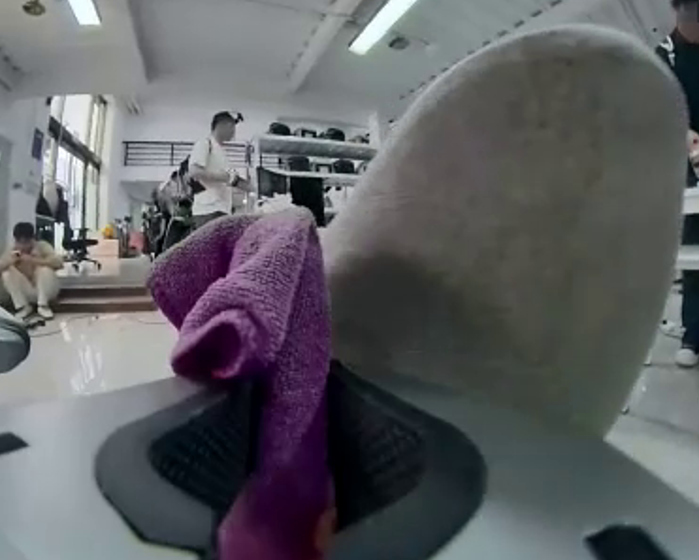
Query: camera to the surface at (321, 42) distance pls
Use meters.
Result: 2.3 m.
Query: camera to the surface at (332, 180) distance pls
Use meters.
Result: 3.4 m.
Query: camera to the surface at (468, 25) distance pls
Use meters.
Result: 2.3 m.
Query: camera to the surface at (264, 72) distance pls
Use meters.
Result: 3.0 m.
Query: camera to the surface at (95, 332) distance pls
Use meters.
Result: 1.7 m.
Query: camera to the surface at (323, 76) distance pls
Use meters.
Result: 3.2 m.
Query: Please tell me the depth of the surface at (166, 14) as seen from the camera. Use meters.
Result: 1.6 m.
